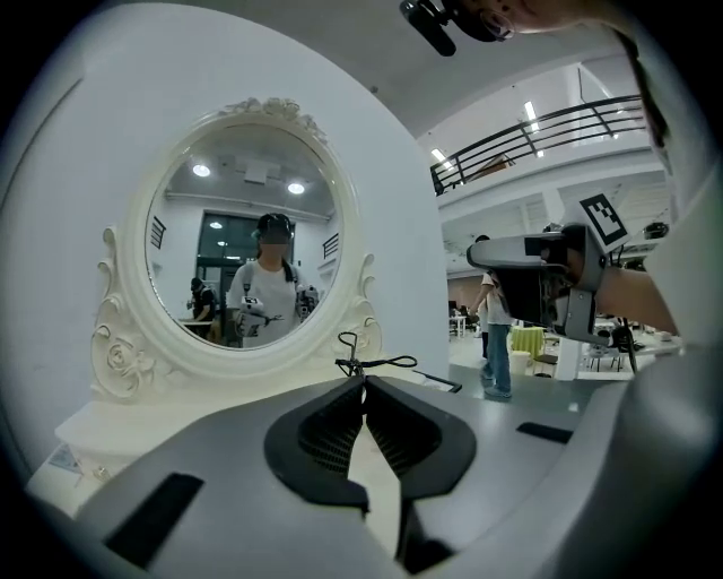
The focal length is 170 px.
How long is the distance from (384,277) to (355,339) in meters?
0.24

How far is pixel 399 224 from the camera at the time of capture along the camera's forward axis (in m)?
0.63

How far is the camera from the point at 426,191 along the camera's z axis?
2.703ft

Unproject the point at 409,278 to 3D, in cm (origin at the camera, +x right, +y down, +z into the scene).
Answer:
(19.2, -4.8, 64.1)

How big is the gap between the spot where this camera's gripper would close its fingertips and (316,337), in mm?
267

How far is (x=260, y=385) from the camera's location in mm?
279

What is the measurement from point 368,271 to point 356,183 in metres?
0.31

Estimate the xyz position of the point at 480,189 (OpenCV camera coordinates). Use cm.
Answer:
(179.8, -151.6, 200.3)

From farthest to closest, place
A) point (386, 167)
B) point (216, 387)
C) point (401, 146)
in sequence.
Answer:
point (401, 146)
point (386, 167)
point (216, 387)

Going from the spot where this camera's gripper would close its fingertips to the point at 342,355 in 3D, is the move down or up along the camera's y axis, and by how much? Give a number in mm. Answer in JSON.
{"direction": "down", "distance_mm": 101}

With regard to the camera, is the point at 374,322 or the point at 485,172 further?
the point at 485,172

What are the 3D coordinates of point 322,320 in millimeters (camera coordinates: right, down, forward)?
(-82, 65, 366)

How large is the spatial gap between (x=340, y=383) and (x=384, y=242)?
1.752ft

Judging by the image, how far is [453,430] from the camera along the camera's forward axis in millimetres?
46

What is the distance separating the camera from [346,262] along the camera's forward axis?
0.42 meters

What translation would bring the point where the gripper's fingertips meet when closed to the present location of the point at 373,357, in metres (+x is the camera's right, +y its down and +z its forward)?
(0.029, 0.128, 0.334)

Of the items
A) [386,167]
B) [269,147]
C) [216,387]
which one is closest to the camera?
[216,387]

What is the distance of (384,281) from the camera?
1.814ft

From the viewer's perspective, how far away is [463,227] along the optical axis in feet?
9.05

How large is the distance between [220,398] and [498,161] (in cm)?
375.0

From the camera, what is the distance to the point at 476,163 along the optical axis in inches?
85.71

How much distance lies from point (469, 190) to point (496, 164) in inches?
27.52

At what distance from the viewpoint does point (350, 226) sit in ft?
1.44

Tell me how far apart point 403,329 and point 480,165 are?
3524mm

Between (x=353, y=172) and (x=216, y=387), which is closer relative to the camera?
(x=216, y=387)

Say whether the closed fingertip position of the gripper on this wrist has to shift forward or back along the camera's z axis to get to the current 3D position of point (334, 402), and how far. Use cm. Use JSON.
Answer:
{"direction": "back", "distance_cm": 3.7}

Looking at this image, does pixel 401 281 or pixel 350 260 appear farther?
pixel 401 281
